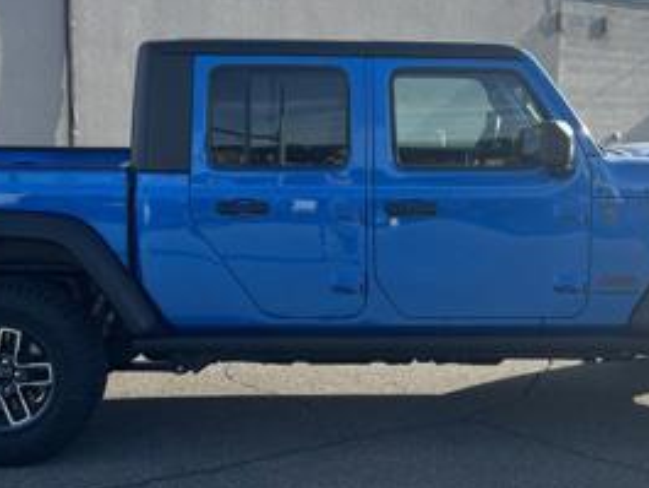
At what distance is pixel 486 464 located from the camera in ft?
15.3

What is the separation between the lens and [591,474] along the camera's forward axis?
4.54m

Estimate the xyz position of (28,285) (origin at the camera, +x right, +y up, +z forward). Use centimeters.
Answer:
(-136, -19, 473)

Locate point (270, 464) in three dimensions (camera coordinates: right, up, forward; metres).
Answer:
(-0.24, -1.01, 4.70)

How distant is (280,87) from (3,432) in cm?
200

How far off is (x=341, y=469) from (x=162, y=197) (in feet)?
4.81

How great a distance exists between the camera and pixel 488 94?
4.72m

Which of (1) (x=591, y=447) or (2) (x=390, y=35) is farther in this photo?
(2) (x=390, y=35)

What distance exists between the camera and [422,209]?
461cm

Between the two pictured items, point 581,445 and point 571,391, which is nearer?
point 581,445

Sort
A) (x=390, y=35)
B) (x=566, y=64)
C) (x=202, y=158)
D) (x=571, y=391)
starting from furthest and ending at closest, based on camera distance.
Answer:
(x=566, y=64) > (x=390, y=35) > (x=571, y=391) > (x=202, y=158)

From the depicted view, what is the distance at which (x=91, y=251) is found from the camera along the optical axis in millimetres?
4569

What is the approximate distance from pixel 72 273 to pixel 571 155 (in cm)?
238

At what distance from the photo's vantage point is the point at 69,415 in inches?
183

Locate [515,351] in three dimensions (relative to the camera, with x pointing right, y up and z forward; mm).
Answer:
(896, -504, 4749)

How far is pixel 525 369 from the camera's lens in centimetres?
652

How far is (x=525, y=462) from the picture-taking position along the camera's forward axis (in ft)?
15.4

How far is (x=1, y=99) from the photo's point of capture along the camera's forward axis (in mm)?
12584

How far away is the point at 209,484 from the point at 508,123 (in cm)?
211

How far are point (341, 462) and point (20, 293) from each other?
1.65 metres

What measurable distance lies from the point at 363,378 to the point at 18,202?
8.28ft

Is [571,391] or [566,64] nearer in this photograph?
[571,391]

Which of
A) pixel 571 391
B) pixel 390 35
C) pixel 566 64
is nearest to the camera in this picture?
pixel 571 391
